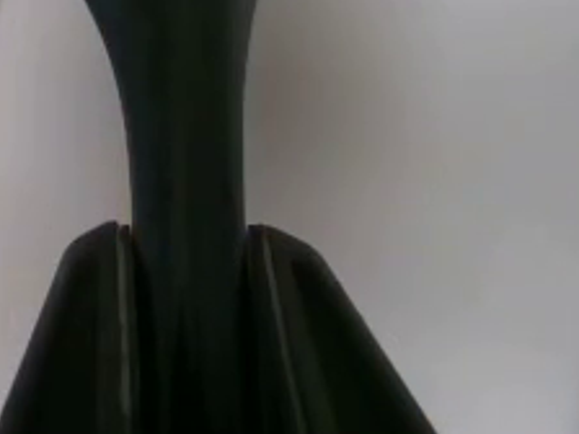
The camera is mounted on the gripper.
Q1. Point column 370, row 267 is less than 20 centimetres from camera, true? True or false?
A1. False.

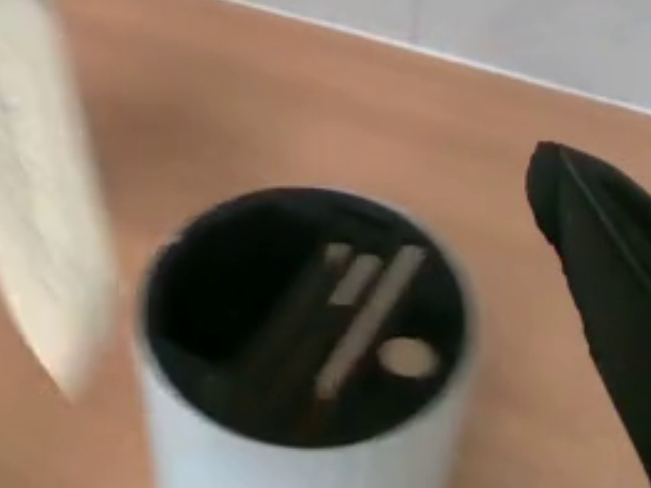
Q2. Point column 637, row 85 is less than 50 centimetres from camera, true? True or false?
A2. False.

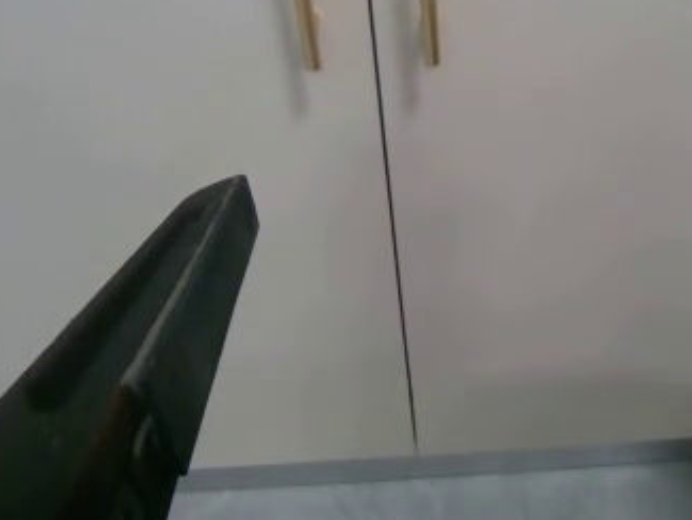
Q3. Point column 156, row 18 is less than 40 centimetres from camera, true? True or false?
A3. False.

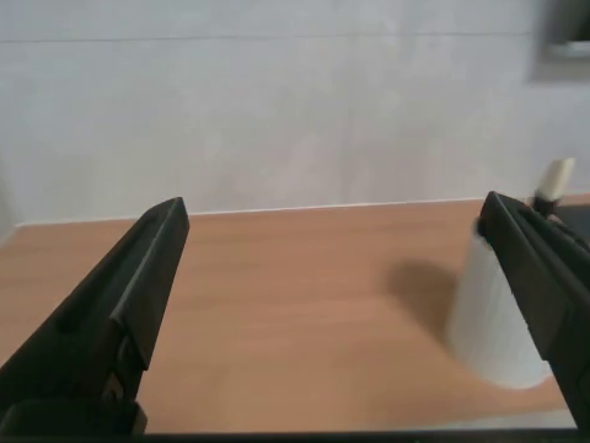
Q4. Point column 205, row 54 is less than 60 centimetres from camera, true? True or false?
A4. False.

